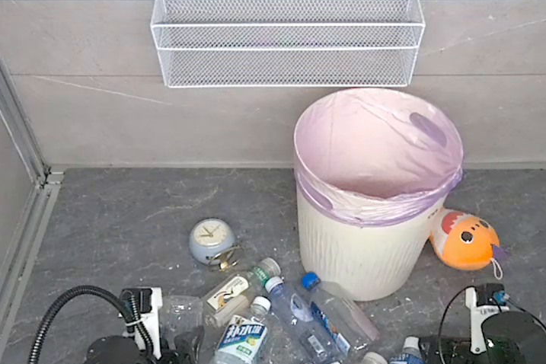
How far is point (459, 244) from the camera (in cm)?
99.3
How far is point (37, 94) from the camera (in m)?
1.110
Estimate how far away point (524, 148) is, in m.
1.231
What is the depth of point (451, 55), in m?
1.044
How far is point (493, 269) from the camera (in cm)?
100.4
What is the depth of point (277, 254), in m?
1.086
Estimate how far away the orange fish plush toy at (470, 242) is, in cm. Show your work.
Real size: about 10.3 cm
Edge pixels: (462, 270), (477, 215)
Size in pixels = sqrt((477 - 462)^2 + (270 - 215)^2) = 57 px
Focal length: about 550 px
Depth = focal length * real size / size in pixels = 550 * 10.3 / 57 = 99.4 cm
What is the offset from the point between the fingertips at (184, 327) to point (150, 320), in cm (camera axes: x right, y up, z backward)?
-2.8, 2.8, 9.7
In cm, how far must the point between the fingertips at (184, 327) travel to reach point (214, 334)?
16.4
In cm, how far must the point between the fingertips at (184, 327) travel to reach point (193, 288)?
22.1
